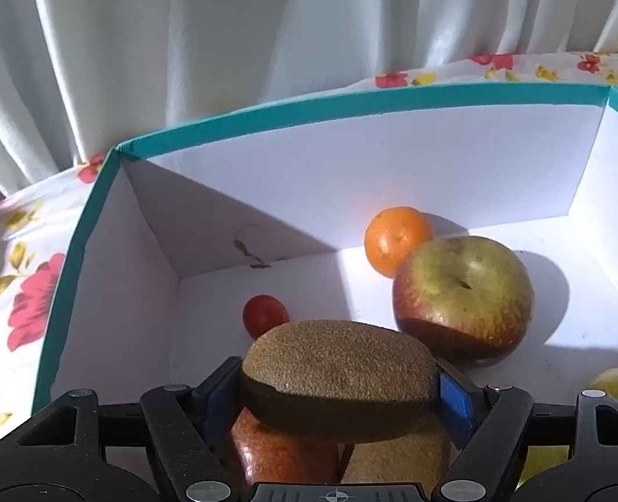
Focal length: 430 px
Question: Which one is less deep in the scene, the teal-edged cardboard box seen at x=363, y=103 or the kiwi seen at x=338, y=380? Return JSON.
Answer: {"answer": "kiwi"}

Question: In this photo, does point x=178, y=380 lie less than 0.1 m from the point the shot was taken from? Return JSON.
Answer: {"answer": false}

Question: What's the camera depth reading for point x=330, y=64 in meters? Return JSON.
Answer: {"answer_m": 0.411}

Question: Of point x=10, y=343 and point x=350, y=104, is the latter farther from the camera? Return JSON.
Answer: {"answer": false}

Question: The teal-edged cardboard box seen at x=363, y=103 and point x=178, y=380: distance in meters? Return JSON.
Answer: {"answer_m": 0.180}

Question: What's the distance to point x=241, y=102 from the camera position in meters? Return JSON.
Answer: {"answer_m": 0.408}

